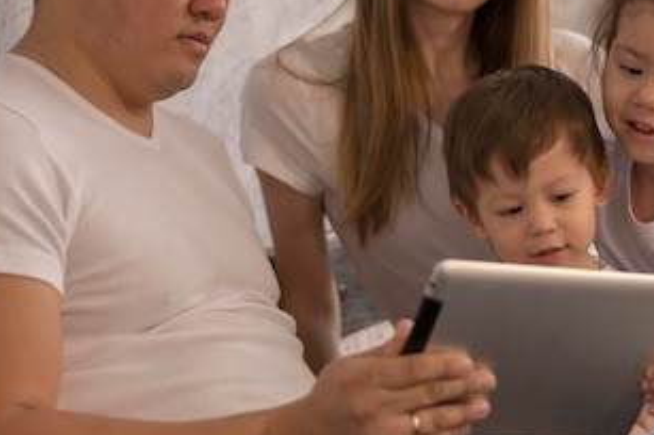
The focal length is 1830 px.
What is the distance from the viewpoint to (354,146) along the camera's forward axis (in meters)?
2.38

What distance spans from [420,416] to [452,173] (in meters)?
0.54

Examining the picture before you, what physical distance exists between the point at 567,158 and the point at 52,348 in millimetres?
655

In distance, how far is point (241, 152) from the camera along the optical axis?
2.53m

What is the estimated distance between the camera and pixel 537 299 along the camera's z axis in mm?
1597

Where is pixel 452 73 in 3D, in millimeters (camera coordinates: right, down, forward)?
(170, -195, 2471)

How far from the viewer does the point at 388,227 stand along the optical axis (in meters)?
2.42

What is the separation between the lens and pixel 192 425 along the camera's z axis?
1.70 metres

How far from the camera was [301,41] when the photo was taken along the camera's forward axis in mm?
2493

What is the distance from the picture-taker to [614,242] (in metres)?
2.29

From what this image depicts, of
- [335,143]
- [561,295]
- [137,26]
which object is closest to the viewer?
[561,295]

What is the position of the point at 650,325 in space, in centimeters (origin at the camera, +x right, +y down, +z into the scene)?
(30, 10, 169)

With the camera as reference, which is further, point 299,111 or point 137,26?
point 299,111

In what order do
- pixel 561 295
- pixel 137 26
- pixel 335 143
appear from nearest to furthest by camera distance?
pixel 561 295 < pixel 137 26 < pixel 335 143

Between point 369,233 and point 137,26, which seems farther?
point 369,233

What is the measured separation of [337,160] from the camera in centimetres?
241

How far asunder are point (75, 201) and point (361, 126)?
0.65 meters

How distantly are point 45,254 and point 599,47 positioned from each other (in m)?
0.99

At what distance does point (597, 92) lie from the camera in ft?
8.36

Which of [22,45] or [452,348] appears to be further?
[22,45]

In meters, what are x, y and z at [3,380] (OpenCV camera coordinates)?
(-0.29, 0.14, 1.65)

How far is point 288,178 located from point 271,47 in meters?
0.44

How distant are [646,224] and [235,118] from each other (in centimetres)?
78
